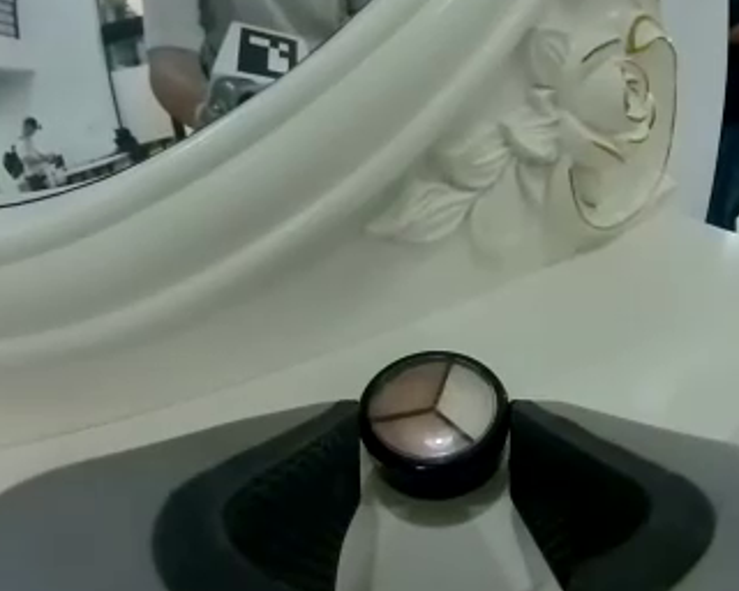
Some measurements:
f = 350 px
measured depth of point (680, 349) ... 5 inches
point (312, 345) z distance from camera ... 6 inches
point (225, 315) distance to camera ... 5 inches
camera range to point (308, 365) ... 6 inches
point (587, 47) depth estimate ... 5 inches
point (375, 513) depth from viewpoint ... 4 inches
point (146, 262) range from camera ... 4 inches
